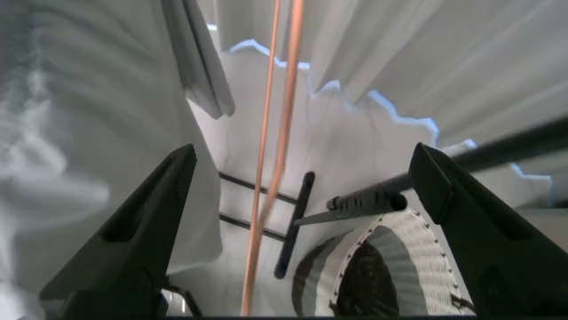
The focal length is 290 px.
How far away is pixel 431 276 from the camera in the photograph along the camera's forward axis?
2.515 ft

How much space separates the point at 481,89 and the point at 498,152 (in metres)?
0.939

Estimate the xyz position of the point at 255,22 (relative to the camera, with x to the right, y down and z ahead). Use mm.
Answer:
(-112, -545, 1143)

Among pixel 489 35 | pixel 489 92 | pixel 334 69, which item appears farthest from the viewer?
pixel 334 69

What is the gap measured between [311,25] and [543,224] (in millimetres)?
1219

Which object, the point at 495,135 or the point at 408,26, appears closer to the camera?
the point at 408,26

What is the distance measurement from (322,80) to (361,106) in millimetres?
234

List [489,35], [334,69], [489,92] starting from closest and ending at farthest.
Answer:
[489,35], [489,92], [334,69]

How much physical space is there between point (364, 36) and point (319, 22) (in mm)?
171

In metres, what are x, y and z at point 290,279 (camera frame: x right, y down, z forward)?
(0.028, 0.449, 1.060)

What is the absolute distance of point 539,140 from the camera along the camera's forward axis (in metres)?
0.188

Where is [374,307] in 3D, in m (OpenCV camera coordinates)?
(0.308, 0.498, 0.951)

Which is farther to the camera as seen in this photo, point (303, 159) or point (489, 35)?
point (303, 159)

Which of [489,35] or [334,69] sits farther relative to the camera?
[334,69]

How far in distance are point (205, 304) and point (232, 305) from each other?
96 millimetres

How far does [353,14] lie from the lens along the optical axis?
860 millimetres

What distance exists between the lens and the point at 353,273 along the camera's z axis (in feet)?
3.192

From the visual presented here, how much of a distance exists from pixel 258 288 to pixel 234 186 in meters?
0.387

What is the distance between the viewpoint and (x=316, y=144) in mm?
1220

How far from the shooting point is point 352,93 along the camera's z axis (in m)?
1.225

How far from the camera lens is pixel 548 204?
4.141 feet

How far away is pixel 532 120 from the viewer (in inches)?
38.15

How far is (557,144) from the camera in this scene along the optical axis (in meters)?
0.179
